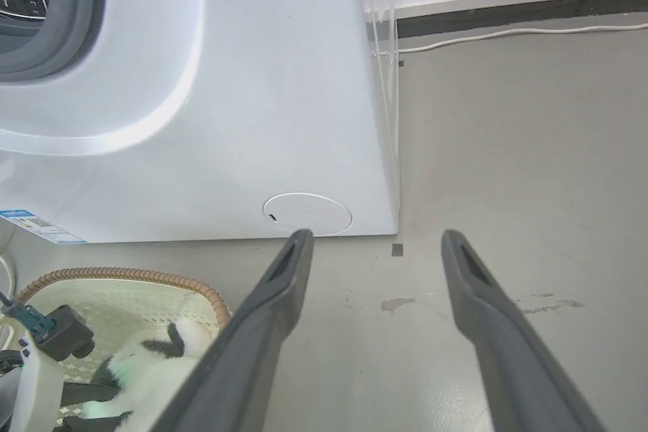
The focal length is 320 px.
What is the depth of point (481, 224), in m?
0.47
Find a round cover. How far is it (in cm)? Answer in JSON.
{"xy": [307, 214], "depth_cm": 40.9}
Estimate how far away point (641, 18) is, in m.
0.63
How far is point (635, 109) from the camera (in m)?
0.53
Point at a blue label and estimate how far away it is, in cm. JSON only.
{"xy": [38, 225], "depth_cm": 48.6}
